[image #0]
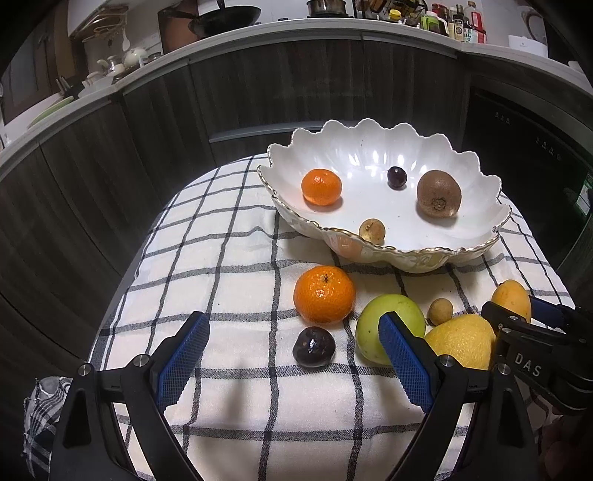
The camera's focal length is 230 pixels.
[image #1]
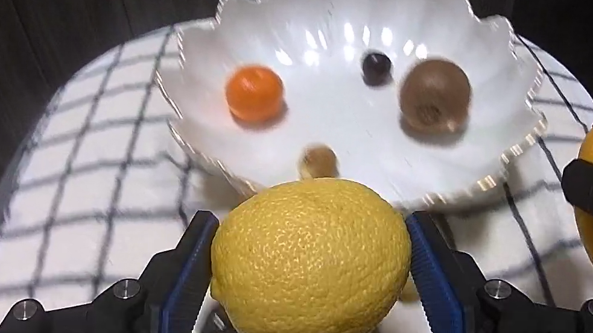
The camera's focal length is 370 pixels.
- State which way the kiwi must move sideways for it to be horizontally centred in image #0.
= left
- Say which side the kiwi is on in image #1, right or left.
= right
